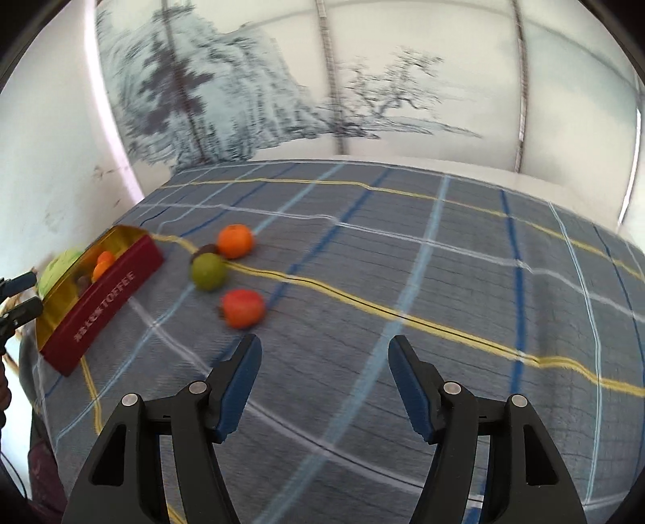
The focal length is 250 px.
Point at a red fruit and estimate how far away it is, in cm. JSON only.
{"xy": [242, 308], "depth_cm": 18.4}
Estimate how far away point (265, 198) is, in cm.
39.0
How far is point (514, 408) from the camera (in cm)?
5.3
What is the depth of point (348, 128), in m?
0.591
